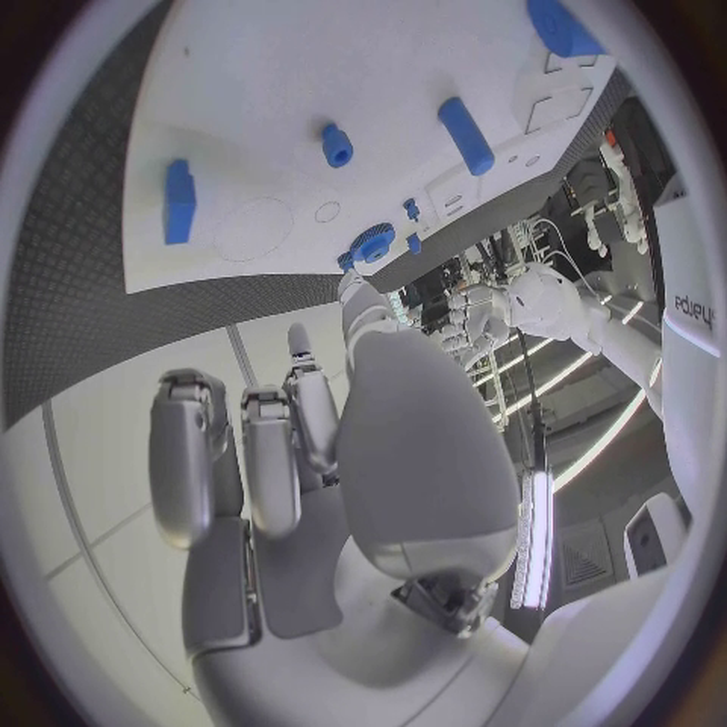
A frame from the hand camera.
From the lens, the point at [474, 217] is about 33.1 cm away.
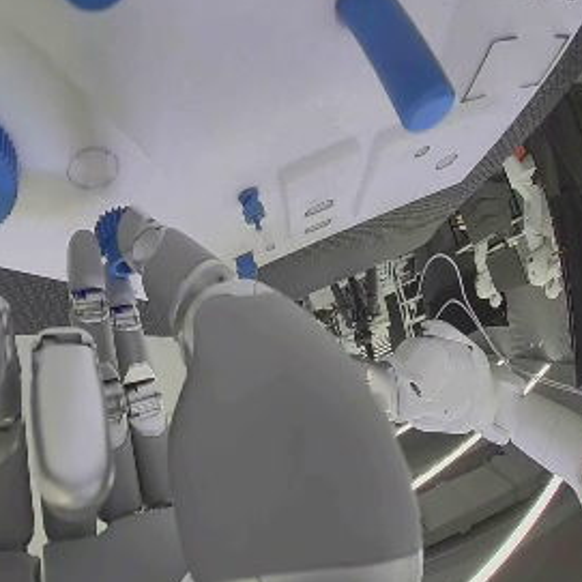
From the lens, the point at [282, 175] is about 18.1 cm away.
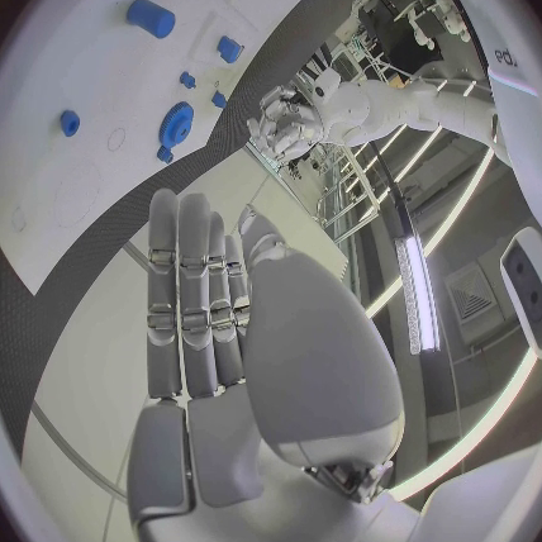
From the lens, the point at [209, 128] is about 30.0 cm away.
